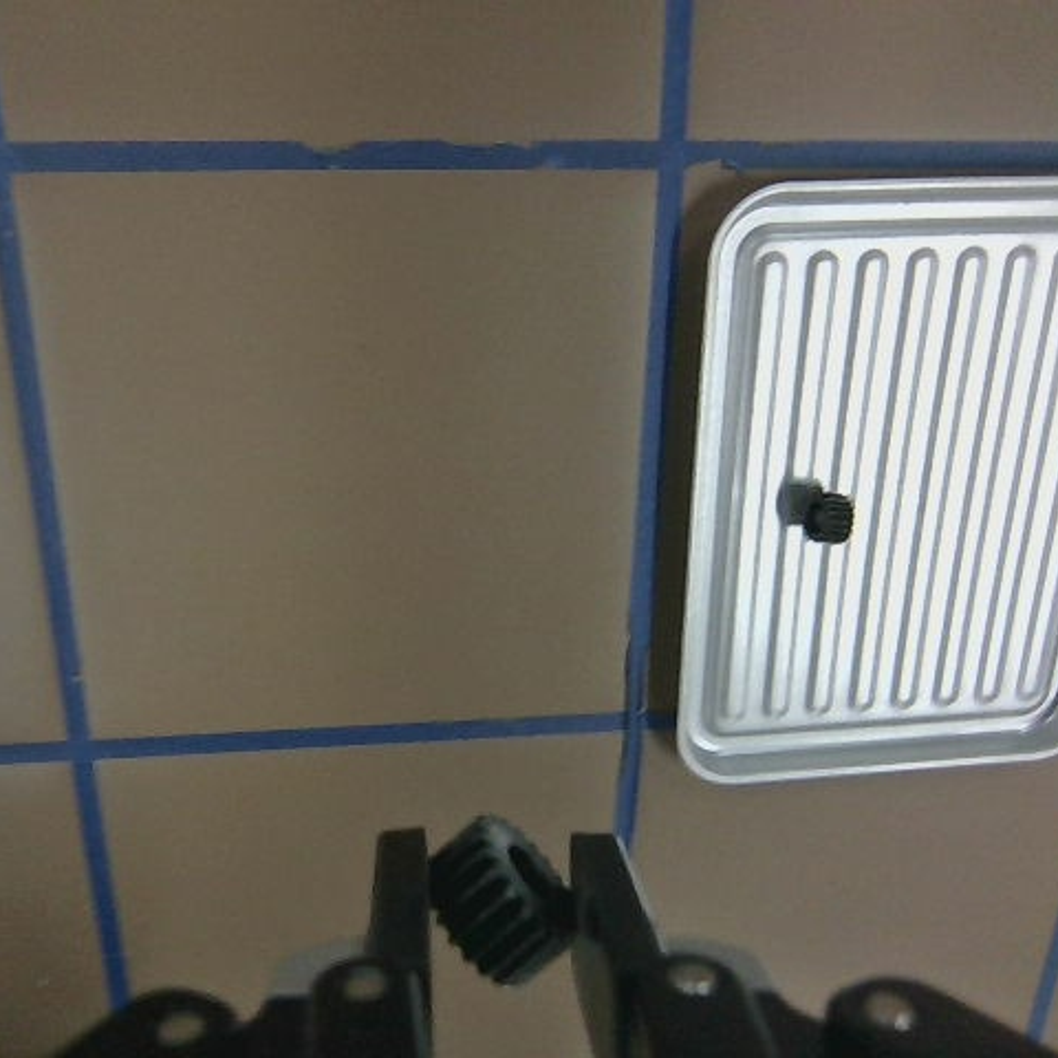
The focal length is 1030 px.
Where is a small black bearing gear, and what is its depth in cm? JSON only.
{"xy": [497, 900], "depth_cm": 14.6}
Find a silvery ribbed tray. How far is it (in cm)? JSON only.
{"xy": [948, 730], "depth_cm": 47.7}
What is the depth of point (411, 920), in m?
0.130
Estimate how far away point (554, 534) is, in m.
0.424
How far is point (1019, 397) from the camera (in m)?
0.418
